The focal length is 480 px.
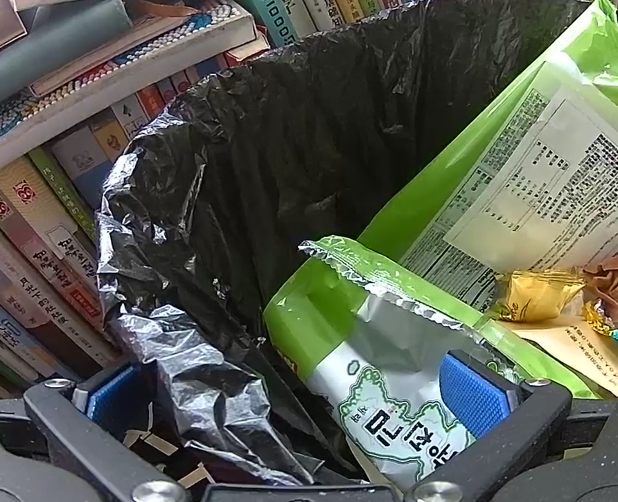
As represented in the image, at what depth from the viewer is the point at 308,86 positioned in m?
0.244

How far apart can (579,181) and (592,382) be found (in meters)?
0.102

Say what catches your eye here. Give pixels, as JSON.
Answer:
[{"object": "bin liner", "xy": [202, 387]}]

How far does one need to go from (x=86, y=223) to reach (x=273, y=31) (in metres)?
0.168

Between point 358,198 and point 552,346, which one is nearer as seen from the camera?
point 552,346

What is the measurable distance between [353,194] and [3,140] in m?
0.209

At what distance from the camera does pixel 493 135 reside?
231 mm

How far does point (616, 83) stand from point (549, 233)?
0.300ft

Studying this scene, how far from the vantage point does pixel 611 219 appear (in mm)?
212

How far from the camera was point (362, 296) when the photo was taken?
0.237 meters

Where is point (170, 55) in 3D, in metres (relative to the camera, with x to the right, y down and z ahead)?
(-0.071, -0.101, 0.220)

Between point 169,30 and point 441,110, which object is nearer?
point 169,30

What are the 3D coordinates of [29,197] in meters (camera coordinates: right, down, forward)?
(-0.166, -0.031, 0.241)

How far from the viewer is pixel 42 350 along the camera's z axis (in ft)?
1.003

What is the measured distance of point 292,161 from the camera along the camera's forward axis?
0.853ft

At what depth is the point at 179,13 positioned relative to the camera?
201 mm

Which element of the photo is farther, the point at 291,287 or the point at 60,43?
the point at 291,287

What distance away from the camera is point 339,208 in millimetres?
288
